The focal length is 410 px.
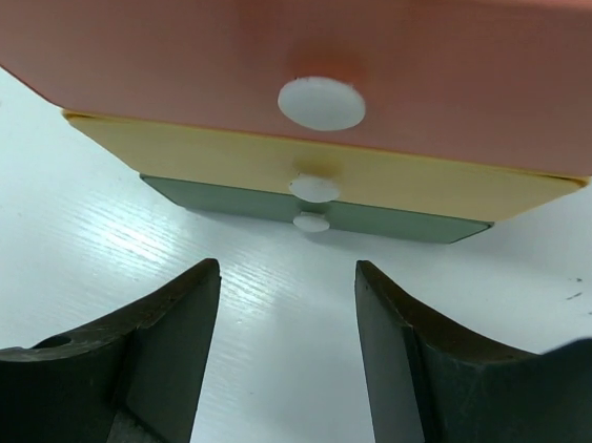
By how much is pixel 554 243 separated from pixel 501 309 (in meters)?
0.06

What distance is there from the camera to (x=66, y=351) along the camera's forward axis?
6.7cm

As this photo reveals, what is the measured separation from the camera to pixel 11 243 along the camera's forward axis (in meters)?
0.29

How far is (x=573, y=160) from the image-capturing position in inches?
4.56

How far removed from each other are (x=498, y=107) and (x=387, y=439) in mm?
81

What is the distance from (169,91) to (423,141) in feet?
0.24

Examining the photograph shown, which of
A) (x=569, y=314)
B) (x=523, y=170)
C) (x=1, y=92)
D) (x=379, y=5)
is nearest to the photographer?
(x=379, y=5)

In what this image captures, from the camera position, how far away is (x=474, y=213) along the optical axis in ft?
0.61

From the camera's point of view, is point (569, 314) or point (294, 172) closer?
point (294, 172)

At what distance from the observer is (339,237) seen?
0.28 meters

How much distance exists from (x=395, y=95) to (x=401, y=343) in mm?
57

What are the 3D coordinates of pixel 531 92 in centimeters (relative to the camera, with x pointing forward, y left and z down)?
(8.8, -5.1, -2.8)

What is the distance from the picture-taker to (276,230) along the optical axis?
0.28 m

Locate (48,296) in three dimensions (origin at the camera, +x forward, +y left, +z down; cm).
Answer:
(27.8, 16.6, 5.1)

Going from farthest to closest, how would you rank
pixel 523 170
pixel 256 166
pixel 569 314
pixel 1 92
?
pixel 1 92
pixel 569 314
pixel 256 166
pixel 523 170

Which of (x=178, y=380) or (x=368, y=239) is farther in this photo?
(x=368, y=239)

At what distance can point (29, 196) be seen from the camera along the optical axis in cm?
29.3

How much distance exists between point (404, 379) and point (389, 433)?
22mm

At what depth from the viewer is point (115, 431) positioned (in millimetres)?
70

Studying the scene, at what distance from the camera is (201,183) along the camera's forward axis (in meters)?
0.21

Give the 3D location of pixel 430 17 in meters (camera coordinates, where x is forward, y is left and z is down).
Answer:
(0.072, -0.024, -0.036)

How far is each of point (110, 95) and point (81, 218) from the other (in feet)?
0.64
